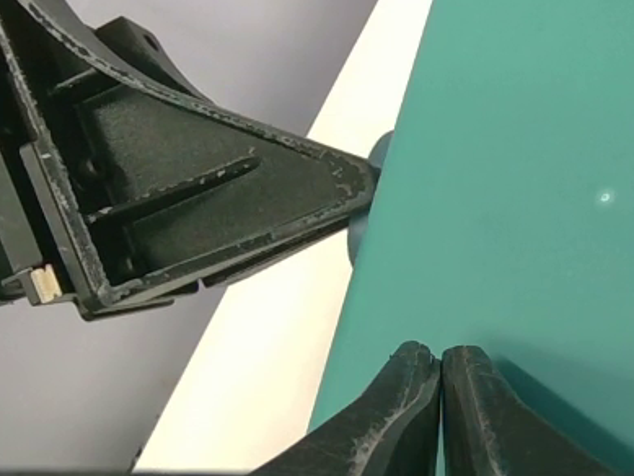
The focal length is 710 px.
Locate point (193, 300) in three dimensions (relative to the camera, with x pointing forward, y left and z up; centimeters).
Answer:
(61.2, 9.9, -5.3)

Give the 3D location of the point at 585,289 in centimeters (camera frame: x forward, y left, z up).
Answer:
(13.5, -5.4, -1.0)

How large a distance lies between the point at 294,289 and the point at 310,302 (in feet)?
0.071

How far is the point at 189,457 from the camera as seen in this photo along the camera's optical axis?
52.3 centimetres

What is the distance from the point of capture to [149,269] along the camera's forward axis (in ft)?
0.698

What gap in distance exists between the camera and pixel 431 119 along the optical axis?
7.03 inches

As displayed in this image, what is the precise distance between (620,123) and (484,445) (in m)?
0.086

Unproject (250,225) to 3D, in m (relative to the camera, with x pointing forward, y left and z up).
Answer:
(0.206, 0.018, 0.003)

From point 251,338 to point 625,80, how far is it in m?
0.388

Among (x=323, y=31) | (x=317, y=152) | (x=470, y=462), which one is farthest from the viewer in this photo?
(x=323, y=31)

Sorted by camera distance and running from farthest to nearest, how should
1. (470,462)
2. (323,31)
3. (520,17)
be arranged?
(323,31) > (520,17) > (470,462)

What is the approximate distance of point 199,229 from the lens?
0.210m

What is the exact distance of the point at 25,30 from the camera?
0.214m

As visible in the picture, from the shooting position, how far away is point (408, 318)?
167 millimetres

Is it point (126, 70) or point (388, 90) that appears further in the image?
point (388, 90)

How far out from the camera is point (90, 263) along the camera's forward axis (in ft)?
0.667

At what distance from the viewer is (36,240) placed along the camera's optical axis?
207 mm

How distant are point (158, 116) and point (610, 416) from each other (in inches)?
5.85

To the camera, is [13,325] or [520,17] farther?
[13,325]

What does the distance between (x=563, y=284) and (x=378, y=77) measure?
0.349m

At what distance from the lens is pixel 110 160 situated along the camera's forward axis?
215 millimetres

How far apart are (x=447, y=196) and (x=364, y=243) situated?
0.089 feet

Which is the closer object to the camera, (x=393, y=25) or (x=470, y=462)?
(x=470, y=462)
